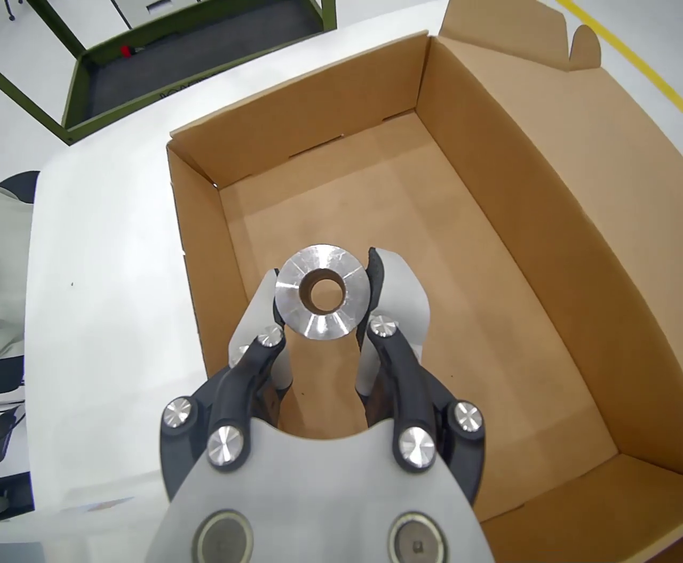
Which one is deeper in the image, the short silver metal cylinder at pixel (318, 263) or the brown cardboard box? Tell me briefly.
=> My answer is the brown cardboard box.
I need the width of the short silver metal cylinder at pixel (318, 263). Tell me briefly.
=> I'd put it at 0.039 m.
